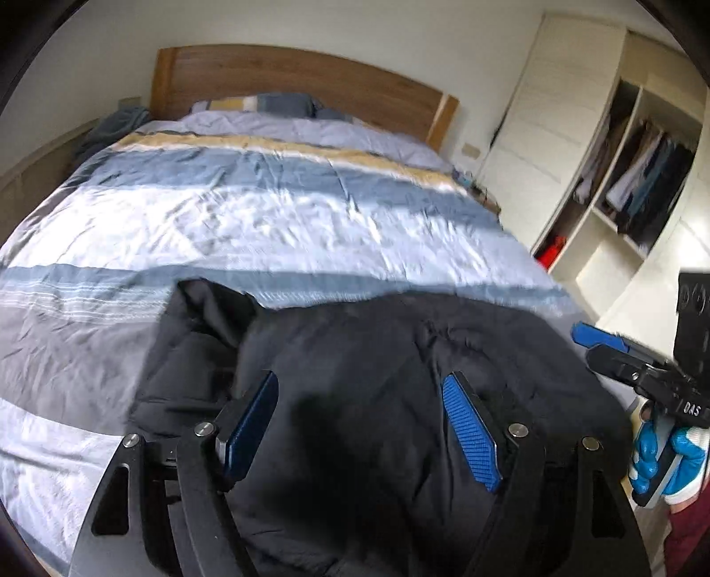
[INFO] point (363,195) ↔ the bed at (266,213) distance: 0.322 m
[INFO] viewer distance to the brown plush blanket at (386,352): no brown plush blanket in this image
[INFO] point (195,269) camera distance: 0.357 m
